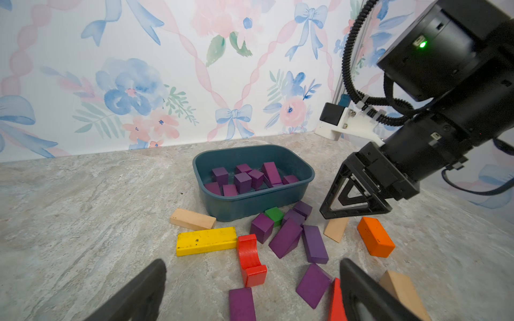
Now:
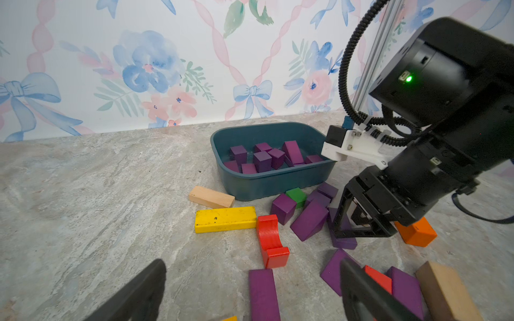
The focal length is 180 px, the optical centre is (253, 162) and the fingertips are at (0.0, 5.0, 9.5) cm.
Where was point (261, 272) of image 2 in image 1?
[241, 291]
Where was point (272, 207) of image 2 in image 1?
[251, 227]
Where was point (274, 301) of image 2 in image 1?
[253, 319]
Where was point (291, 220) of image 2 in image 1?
[269, 239]
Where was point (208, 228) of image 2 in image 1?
[189, 251]
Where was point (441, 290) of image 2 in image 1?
[397, 295]
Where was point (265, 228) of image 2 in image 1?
[244, 248]
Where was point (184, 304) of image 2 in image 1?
out of view
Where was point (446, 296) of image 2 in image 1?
[401, 300]
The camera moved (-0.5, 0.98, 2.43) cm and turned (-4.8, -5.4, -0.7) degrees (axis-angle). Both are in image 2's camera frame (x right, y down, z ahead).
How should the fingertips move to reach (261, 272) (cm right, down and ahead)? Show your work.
In image 1: (241, 291)
Lens distortion: small
Without the rotation = (241, 291) rotated by (4.8, 5.4, 0.7) degrees = (257, 269)
Shift in x = 257 − 261 = -4 px, too small to triangulate
Estimated depth ≈ 21.1 cm
Right of the camera ≈ 0.9 cm
Down from the camera ≈ 12.0 cm
From the fingertips = (right, down, depth) − fingertips = (0.9, 12.0, 21.1) − (0.0, 5.0, 9.5) = (0.9, 7.0, 11.6) cm
Would the fingertips close on that exact spot? no
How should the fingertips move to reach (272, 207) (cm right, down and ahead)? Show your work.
In image 1: (251, 227)
Lens distortion: small
Without the rotation = (251, 227) rotated by (4.8, 5.4, 0.7) degrees = (267, 211)
Shift in x = 267 − 272 = -5 px, too small to triangulate
Estimated depth ≈ 28.4 cm
Right of the camera ≈ 2.9 cm
Down from the camera ≈ 6.7 cm
From the fingertips = (right, down, depth) − fingertips = (2.9, 6.7, 28.4) − (0.0, 5.0, 9.5) = (2.9, 1.7, 18.9) cm
Would the fingertips close on that exact spot? no
